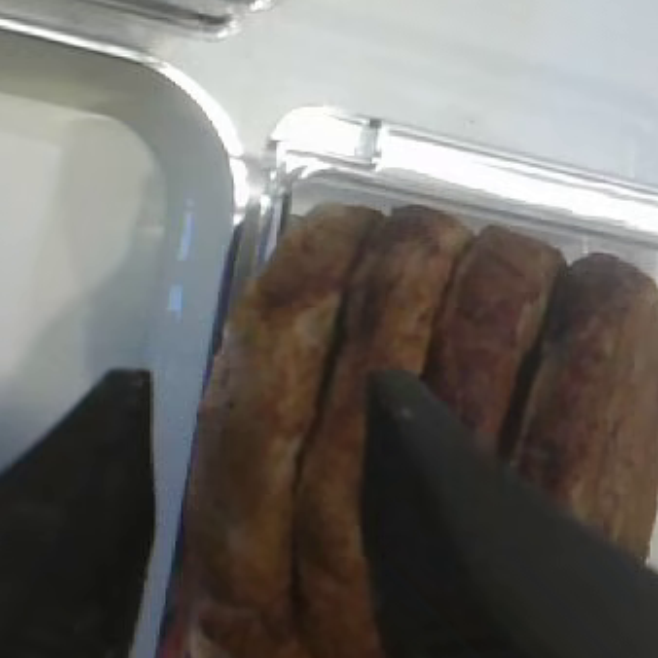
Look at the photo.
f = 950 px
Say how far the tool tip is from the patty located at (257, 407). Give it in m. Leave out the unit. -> 0.030
